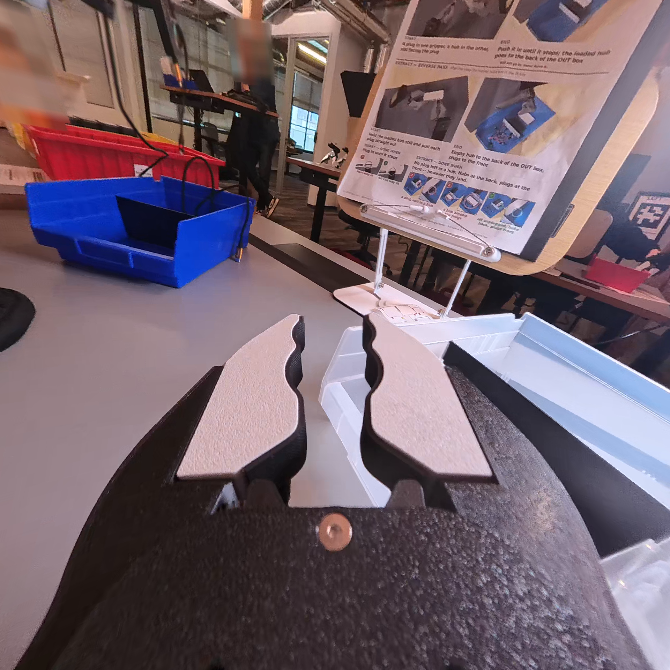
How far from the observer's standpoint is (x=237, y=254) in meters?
0.561

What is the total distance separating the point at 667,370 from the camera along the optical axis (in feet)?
4.928

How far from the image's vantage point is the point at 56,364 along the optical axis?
26.7 centimetres

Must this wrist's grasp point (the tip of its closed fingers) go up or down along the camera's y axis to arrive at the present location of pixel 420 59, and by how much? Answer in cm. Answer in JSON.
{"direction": "up", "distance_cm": 37.6}

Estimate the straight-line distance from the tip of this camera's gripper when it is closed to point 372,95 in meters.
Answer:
0.464

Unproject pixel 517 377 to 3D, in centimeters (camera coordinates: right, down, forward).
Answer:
(24.5, 5.7, 37.7)

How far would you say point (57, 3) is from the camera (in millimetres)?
4647

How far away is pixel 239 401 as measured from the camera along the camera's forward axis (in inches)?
3.18

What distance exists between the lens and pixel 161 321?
0.356 m

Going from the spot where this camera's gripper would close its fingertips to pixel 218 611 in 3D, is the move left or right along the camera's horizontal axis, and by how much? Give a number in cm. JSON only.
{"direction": "left", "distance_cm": 1.7}

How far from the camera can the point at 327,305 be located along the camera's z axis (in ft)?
1.604

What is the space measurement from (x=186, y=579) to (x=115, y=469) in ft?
0.711

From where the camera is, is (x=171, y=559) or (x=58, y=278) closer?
(x=171, y=559)

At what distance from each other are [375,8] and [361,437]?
20.373 feet

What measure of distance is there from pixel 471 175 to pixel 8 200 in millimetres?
827

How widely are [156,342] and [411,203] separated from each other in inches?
15.18

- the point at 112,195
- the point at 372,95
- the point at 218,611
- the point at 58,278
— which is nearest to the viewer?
the point at 218,611

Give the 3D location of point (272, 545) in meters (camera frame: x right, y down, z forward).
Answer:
(-0.011, 0.036, 0.048)

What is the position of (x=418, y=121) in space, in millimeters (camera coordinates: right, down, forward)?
(118, -303, 400)

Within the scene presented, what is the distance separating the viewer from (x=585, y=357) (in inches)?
12.35

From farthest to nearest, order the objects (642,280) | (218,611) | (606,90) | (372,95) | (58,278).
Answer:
(642,280) > (372,95) > (58,278) > (606,90) > (218,611)

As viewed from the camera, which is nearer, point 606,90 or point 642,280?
point 606,90

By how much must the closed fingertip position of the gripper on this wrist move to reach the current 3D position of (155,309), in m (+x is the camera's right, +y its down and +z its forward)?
(-0.239, -0.025, 0.230)

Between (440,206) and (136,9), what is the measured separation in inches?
193.23

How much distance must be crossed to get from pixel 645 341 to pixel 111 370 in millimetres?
2199

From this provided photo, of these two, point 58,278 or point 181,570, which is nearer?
point 181,570

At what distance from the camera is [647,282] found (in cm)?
174.0
